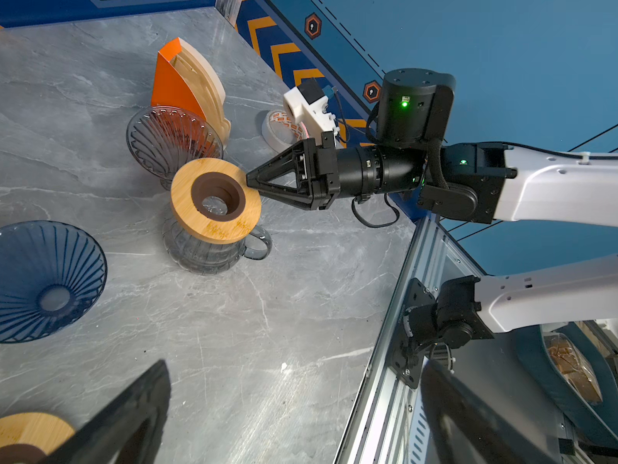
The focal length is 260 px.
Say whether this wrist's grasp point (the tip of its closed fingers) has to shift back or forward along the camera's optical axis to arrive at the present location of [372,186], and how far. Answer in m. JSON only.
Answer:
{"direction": "forward", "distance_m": 0.214}

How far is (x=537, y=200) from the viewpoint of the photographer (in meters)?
0.263

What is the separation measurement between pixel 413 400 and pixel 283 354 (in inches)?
10.06

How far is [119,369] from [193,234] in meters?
0.155

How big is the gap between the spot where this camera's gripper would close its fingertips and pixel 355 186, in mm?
241

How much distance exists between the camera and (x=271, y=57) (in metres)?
0.680

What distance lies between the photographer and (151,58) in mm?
445

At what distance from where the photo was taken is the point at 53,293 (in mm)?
259

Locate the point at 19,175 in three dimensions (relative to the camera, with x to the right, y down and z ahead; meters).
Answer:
(-0.337, -0.062, 0.283)

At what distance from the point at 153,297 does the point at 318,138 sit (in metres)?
0.274

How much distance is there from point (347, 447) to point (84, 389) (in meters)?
0.327

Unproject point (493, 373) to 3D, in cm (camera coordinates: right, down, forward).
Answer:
(40.4, 29.1, 59.9)

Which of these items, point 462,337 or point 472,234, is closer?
point 462,337

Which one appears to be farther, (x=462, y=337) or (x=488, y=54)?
(x=488, y=54)

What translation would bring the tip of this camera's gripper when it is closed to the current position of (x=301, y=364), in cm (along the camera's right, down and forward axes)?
(-0.6, 12.9, 28.1)

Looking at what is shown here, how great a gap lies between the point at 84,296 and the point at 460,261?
0.779 metres

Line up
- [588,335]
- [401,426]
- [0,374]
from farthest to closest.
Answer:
[588,335], [401,426], [0,374]

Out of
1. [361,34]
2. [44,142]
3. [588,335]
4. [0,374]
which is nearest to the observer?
[0,374]

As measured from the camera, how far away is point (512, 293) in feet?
1.220

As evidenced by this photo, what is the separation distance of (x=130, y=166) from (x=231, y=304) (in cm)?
23.1

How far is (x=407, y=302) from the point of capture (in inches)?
21.06

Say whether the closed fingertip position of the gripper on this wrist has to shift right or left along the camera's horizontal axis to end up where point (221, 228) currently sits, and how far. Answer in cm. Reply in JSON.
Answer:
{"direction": "left", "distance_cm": 9.0}

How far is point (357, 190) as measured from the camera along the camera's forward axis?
31.1 cm

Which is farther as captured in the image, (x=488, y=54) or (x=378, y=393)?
(x=488, y=54)

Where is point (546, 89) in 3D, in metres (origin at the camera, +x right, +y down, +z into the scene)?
(0.425, -0.238, 0.483)

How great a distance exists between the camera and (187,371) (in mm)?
299

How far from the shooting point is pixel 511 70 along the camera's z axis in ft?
1.601
